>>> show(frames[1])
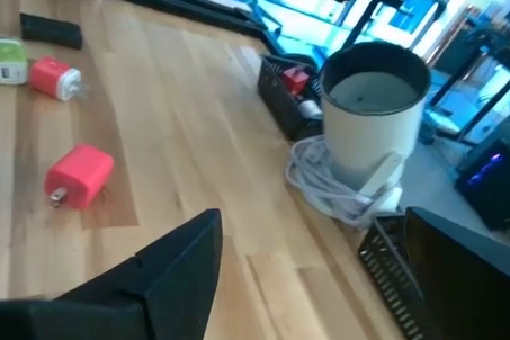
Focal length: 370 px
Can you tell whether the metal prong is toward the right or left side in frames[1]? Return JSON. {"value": "left"}
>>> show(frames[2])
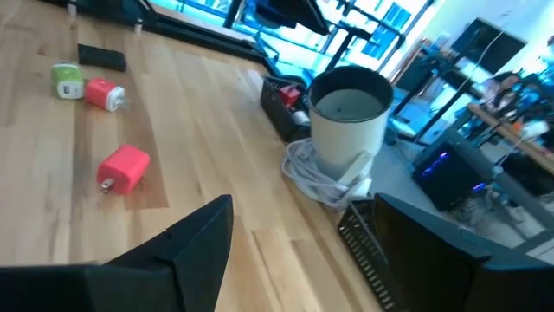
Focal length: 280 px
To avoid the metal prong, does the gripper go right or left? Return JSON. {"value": "right"}
